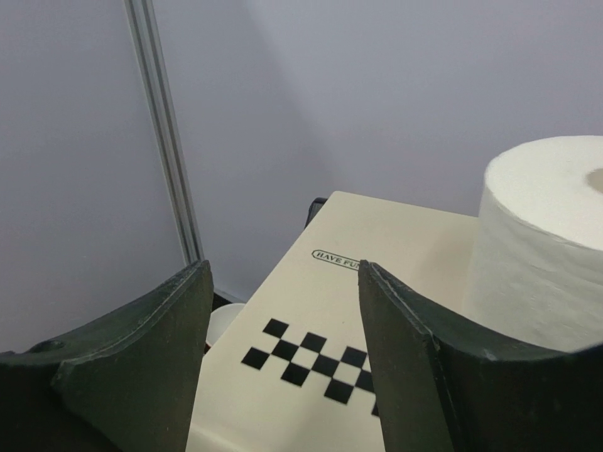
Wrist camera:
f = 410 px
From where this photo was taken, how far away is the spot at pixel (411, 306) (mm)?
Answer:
98 mm
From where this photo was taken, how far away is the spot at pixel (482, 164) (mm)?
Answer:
475 mm
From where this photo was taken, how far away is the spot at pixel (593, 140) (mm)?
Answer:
197 mm
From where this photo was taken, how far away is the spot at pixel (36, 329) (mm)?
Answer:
641 mm
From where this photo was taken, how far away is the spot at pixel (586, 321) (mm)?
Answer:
141 mm
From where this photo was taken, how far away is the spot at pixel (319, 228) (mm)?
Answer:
324 mm
